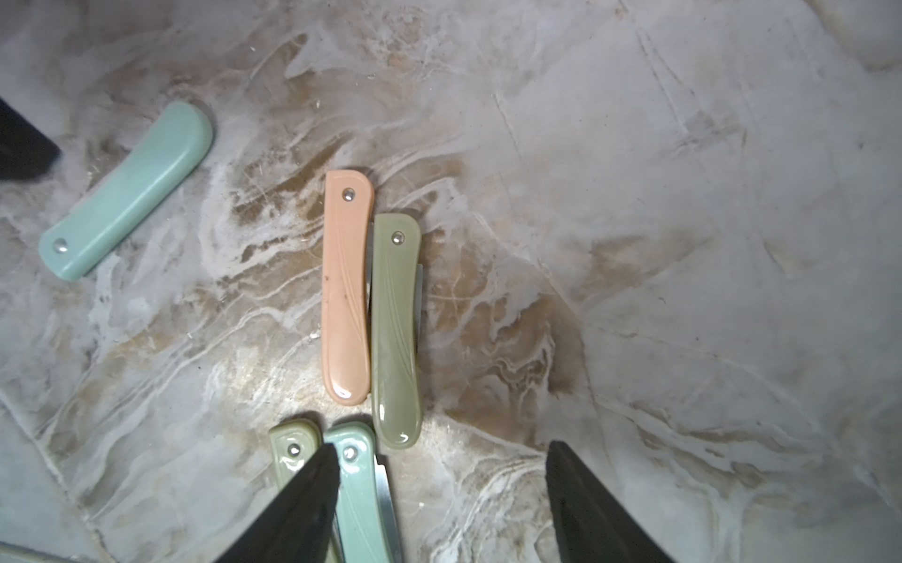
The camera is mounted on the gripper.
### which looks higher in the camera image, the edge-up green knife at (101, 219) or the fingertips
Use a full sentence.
In the camera image, the edge-up green knife at (101, 219) appears higher than the fingertips.

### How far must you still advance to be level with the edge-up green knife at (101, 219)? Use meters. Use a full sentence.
In the gripper's forward direction, the gap from the tips to the edge-up green knife at (101, 219) measures 0.085 m.

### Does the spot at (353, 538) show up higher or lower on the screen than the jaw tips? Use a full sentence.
In the picture, the spot at (353, 538) appears lower than the jaw tips.

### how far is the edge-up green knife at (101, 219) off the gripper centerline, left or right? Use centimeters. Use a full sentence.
Taken left-right from the claw, the edge-up green knife at (101, 219) is located 16.7 cm left.

